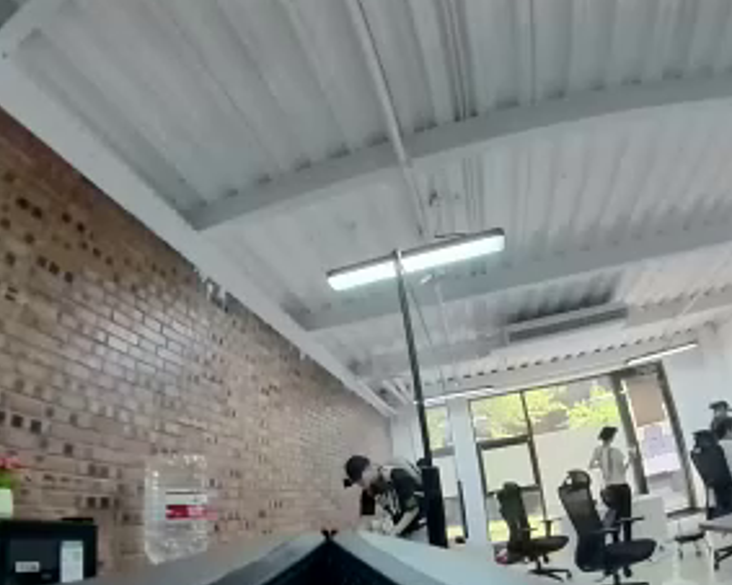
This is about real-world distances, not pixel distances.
<question>Estimate the distance that separates pixel (378, 154) and pixel (666, 311). A rough figure will do. Write numbers in words.</question>
<answer>Three hundred seventy-six centimetres</answer>
<question>Between pixel (593, 262) and pixel (3, 487), what's the distance? A rough figure will do. Write numbers in words.</question>
<answer>Three hundred forty-six centimetres</answer>
<question>What's the camera depth reading for pixel (311, 405)? A rough figure will do. Write numbers in words.</question>
<answer>Two hundred eighty-six centimetres</answer>
<question>Depth to pixel (666, 311), please. A rough figure will do. Write numbers in words.</question>
<answer>Three hundred seventy-one centimetres</answer>
<question>I need the actual distance from pixel (190, 58) to pixel (311, 405), not the on-screen one. A rough figure will do. Write numbers in words.</question>
<answer>Two hundred thirty-five centimetres</answer>
